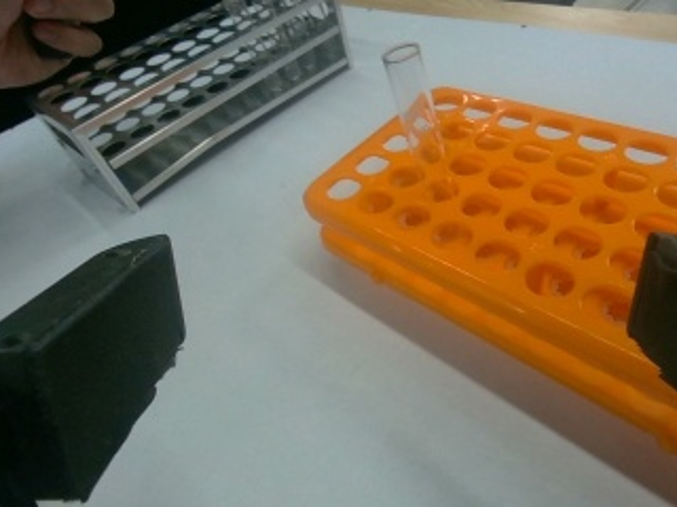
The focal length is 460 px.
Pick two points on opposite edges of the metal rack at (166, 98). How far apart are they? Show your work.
Actual size ≈ 10.5 cm
Opposite edges: (167, 31), (236, 132)
Size in the image = sqrt((236 - 167)^2 + (132 - 31)^2) = 122 px
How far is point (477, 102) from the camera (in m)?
0.266
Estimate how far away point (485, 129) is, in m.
0.243
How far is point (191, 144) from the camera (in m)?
0.357
